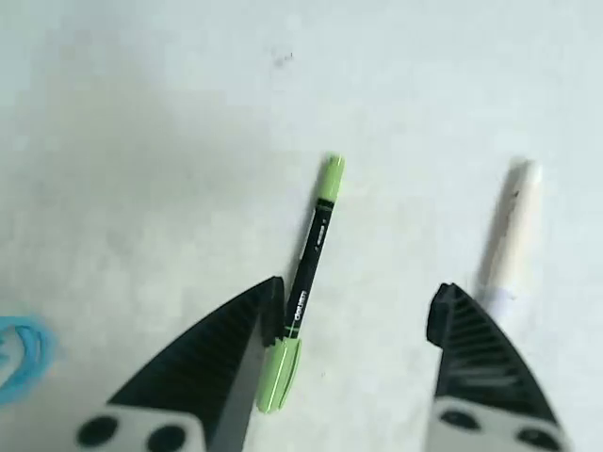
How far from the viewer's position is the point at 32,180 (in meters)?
0.24

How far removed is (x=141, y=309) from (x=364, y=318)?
0.12 meters

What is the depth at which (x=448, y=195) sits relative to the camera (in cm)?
24.0

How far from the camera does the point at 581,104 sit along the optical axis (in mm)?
241

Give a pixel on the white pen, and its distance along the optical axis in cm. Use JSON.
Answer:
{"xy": [513, 226], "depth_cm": 23.5}

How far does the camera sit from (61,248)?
240 mm

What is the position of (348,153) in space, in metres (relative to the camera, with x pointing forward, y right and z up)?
(0.242, 0.029, 0.037)

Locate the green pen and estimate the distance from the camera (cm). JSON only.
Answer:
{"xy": [305, 273], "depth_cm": 23.4}

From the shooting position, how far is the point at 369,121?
0.24 metres

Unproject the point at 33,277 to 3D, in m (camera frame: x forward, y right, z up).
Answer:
(0.239, -0.146, -0.032)

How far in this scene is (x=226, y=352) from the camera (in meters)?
0.10

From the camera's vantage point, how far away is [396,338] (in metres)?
0.24

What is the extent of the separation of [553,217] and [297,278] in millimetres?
146

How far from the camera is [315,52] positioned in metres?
0.24

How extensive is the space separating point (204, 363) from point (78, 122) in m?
0.20

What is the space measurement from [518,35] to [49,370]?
32.2 cm
